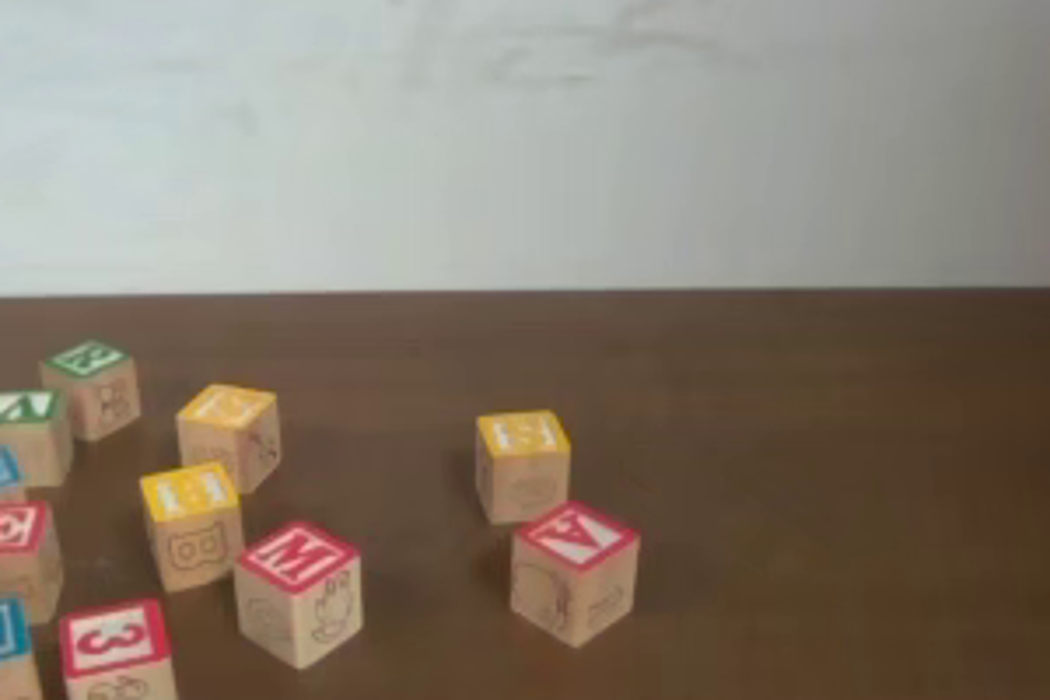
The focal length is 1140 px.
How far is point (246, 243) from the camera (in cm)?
61.9
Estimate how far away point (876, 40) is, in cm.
55.6
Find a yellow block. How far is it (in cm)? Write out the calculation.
Position in the image: (190, 495)
Edges: (147, 500), (230, 483)
Span in the image = sqrt((230 - 147)^2 + (500 - 483)^2) = 85 px
Actual span ≈ 2.9 cm
Distance = focal length * actual span / span in the image = 1140 * 2.9 / 85 = 38.9 cm
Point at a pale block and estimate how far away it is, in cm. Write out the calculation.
Position in the image: (572, 547)
Edges: (562, 637), (584, 509)
Span in the image = sqrt((584 - 562)^2 + (637 - 509)^2) = 130 px
Actual span ≈ 4.2 cm
Distance = focal length * actual span / span in the image = 1140 * 4.2 / 130 = 36.8 cm
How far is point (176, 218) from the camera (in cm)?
61.2
